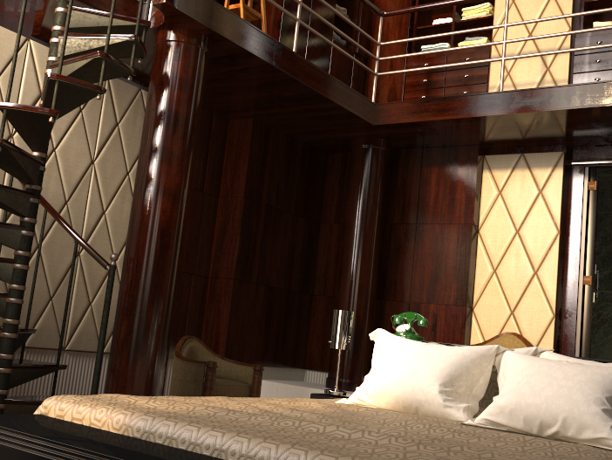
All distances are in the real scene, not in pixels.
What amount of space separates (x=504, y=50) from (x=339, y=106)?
1163 mm

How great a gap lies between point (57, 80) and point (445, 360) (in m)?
2.13

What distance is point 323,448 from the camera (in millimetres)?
1649

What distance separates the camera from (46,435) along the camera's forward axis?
1695mm

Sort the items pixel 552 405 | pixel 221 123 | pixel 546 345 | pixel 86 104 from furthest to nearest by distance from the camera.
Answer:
pixel 221 123 → pixel 546 345 → pixel 86 104 → pixel 552 405

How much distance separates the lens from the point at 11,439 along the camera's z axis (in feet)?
5.61

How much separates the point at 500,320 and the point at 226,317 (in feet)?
6.49

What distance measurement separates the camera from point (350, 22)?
17.9 ft

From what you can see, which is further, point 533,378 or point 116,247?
point 116,247

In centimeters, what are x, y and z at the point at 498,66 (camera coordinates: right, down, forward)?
(148, -126, 600)

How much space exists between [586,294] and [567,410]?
333 cm

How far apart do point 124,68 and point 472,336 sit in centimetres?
330

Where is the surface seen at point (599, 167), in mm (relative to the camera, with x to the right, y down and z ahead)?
(2097, -451, 5621)

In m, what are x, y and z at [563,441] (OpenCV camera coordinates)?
(0.80, 0.66, 2.47)

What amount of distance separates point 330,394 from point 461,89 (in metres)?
3.38

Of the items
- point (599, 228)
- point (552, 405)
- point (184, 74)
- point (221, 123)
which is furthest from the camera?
point (599, 228)

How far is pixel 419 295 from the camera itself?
19.4ft

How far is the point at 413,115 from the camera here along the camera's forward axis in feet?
18.0

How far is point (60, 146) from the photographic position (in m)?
4.62

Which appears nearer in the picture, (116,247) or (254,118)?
(116,247)

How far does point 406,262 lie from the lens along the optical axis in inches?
238

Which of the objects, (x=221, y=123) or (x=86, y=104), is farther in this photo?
(x=221, y=123)

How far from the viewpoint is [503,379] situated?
271 centimetres
